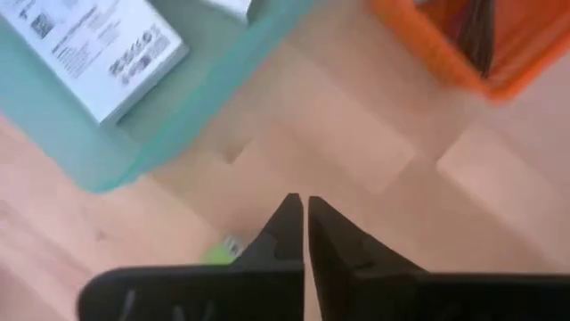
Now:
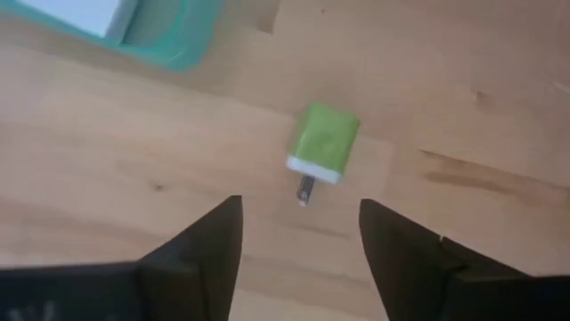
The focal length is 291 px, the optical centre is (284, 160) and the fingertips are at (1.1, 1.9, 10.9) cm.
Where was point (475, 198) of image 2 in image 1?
out of view
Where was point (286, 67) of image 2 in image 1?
[231, 193]
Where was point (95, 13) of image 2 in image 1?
[104, 103]
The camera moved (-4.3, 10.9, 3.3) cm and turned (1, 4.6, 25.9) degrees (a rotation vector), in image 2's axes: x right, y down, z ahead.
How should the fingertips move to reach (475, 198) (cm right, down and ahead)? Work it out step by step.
Same point in image 1: out of view, so can't triangulate
Depth ≈ 19.8 cm
Right of the camera ≈ 13.2 cm
Down from the camera ≈ 2.6 cm
Offset = (right, down, depth) − fingertips = (13.2, 2.6, 19.8) − (1.1, 1.9, 10.9) = (12.1, 0.7, 8.9) cm
Would the fingertips close on that exact spot? no
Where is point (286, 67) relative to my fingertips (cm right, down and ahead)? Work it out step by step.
Same point in image 1: (231, 193)
Lens distortion: small
With the camera's turn undone = (231, 193) rotated by (-1, -4.6, -25.9) degrees = (228, 224)
Parallax in y = 224 − 67 = 157 px
Pixels from centre = 224 − 160 = 64 px
Depth = (focal length × move down − pixels from centre × move ahead) ÷ parallax = (291 × 10.9 − 64 × 3.3) ÷ 157 = (3171.9 − 211.2) ÷ 157 = 2960.7 ÷ 157 = 18.9 cm
Right of the camera = (x − centre x) × depth ÷ focal length = (286 − 284) × 18.9 ÷ 291 = 0.1 cm
Down from the camera = (y − centre y) × depth ÷ focal length = (67 − 160) × 18.9 ÷ 291 = -6.0 cm
Offset = (right, down, depth) − fingertips = (0.1, -6.0, 18.9) − (1.1, 1.9, 10.9) = (-1.0, -7.9, 8.0) cm
Would the fingertips close on that exact spot? no
